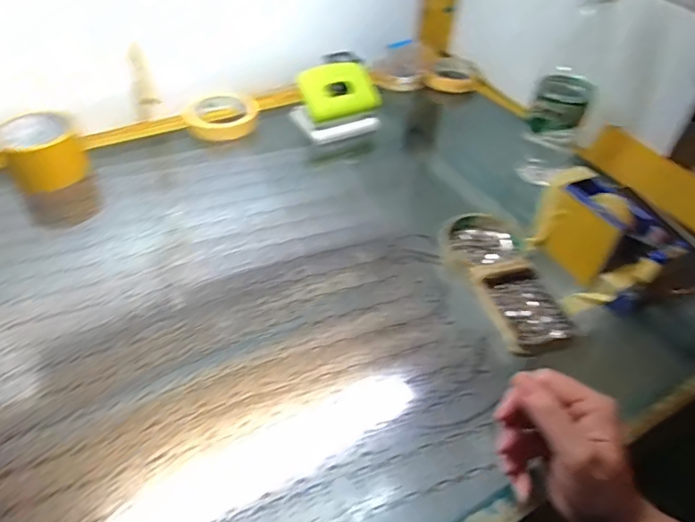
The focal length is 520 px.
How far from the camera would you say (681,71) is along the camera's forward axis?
0.557 meters

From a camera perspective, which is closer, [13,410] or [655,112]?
[13,410]

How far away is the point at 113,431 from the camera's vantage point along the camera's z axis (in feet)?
1.288

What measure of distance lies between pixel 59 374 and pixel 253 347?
0.157 meters

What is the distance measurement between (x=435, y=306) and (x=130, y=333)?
27.8cm

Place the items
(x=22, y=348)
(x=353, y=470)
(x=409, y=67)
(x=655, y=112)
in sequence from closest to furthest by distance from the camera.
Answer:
(x=353, y=470) < (x=22, y=348) < (x=655, y=112) < (x=409, y=67)

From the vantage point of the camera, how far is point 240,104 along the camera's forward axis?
75.1 centimetres

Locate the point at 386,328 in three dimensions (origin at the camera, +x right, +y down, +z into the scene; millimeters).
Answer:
(36, 62, 479)

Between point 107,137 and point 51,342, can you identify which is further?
point 107,137

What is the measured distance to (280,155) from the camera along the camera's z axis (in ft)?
2.246

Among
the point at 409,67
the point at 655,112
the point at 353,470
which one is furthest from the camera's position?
the point at 409,67

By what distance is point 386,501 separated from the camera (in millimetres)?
362

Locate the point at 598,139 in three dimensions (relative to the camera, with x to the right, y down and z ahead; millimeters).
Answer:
(329, -159, 683)

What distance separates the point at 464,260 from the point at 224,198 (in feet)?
0.927

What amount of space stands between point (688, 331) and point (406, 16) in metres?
0.639

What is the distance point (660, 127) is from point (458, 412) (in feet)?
1.435

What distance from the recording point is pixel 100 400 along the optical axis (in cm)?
41.1

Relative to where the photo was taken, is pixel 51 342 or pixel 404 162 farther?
pixel 404 162

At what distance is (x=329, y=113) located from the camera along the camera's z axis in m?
0.700

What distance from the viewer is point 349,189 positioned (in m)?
0.604

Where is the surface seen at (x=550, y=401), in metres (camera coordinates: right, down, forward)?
(0.132, 0.091, 0.337)

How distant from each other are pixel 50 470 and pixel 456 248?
40.1cm

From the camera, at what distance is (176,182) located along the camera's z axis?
0.638 m
